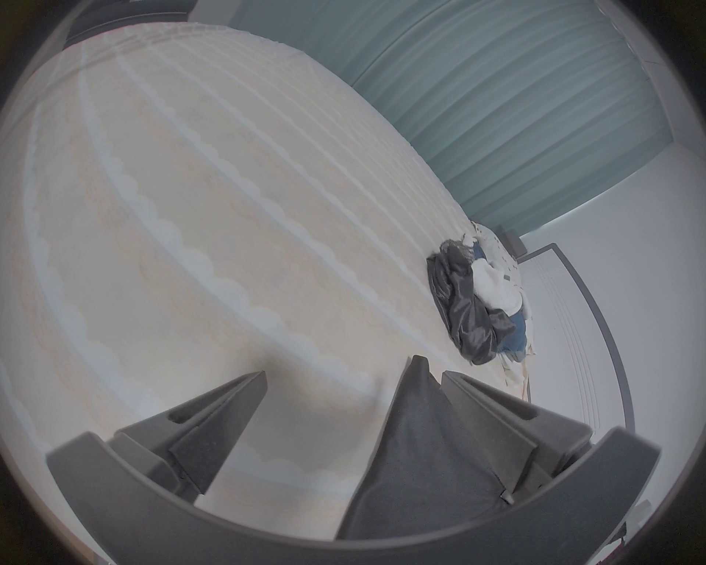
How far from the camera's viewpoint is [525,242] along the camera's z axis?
1140mm

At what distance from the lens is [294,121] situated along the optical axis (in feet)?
0.747

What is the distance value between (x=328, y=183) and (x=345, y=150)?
134mm

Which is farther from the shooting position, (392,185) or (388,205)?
(392,185)

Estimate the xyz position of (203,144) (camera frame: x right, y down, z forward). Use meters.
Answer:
(-0.134, -0.125, 0.121)

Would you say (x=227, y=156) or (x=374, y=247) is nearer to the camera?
(x=227, y=156)

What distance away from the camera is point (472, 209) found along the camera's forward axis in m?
1.297

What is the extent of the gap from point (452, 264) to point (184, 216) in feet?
1.073

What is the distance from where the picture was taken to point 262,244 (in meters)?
0.130

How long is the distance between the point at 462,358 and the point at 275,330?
0.290 m

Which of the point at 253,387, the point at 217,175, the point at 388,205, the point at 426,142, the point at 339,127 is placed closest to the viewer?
the point at 253,387

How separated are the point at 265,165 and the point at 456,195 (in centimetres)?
150.9

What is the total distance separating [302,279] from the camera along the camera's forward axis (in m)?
0.141

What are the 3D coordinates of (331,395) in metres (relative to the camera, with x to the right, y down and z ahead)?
(-0.014, 0.077, 0.119)

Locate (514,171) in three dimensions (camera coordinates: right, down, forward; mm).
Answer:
(1142, -780, 965)

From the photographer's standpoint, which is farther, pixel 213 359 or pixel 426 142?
pixel 426 142

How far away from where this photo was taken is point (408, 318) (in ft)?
0.687

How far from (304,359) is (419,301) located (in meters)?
0.171

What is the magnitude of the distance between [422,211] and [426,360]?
341 mm

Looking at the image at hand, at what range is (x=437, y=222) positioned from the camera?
0.459 meters

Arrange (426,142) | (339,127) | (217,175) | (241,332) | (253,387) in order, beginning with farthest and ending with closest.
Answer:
(426,142), (339,127), (217,175), (241,332), (253,387)

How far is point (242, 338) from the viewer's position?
98mm

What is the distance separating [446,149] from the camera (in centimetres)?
107.1
